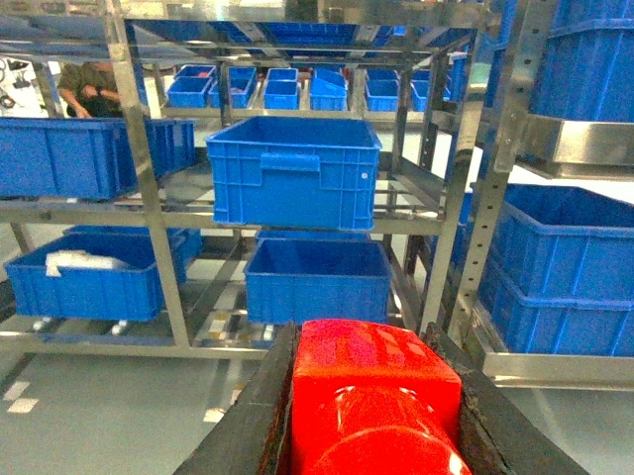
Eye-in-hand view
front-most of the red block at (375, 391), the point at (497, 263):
red block at (375, 391)
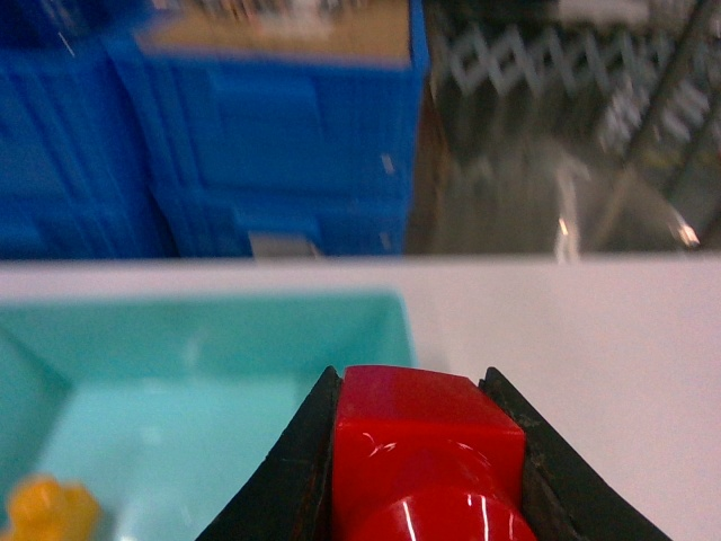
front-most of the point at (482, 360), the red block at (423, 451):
red block at (423, 451)
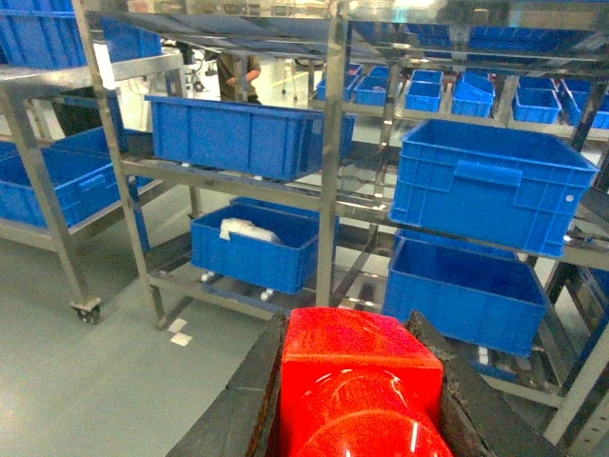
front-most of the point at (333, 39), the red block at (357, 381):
red block at (357, 381)
